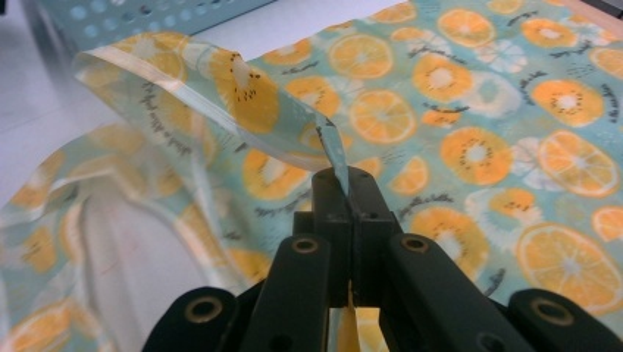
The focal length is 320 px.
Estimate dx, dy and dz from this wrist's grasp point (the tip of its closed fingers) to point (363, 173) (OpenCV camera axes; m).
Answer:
(0.010, -0.007, 0.001)

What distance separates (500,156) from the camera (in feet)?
0.716

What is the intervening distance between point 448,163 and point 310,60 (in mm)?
142

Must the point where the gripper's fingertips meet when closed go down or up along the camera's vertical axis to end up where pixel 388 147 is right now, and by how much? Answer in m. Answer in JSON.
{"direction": "up", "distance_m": 0.026}

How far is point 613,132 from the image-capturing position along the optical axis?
0.729 ft

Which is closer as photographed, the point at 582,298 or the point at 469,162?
the point at 582,298

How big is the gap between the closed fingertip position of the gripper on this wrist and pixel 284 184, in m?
0.102

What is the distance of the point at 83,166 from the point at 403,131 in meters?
0.228

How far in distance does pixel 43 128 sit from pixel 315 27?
9.56 inches

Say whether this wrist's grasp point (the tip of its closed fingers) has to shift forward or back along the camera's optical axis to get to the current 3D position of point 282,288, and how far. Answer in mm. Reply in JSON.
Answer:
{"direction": "back", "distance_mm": 54}

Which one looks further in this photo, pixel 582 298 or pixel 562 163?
pixel 562 163

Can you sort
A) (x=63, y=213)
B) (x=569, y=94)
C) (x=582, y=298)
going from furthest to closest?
(x=569, y=94) > (x=63, y=213) > (x=582, y=298)

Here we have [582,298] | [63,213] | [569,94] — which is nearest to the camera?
[582,298]

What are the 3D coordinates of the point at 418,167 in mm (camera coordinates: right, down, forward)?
(72, -5, 216)

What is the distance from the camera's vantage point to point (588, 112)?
0.233 meters

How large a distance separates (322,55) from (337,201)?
217 millimetres

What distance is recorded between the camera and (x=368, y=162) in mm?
220

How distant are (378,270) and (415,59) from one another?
233 millimetres

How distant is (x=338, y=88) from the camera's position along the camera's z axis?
255mm

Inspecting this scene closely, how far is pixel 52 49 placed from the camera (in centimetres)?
29.7

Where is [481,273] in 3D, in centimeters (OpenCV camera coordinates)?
(9.6, 5.5, 17.9)

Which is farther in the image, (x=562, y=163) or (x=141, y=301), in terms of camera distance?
(x=562, y=163)

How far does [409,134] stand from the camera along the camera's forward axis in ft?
0.757

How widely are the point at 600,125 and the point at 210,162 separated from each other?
0.907 ft

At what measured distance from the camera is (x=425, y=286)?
0.058m

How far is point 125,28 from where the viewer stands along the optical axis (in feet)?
0.849

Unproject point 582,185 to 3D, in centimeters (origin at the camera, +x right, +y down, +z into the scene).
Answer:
(17.4, 0.7, 20.3)
